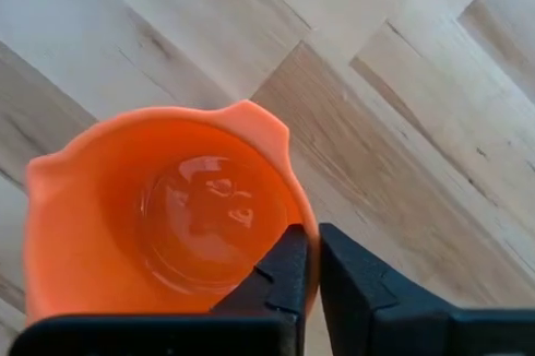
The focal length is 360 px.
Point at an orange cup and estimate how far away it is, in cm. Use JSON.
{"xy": [168, 199], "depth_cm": 14.8}
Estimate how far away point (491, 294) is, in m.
0.176
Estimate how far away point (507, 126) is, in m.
0.164
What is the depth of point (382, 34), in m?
0.153
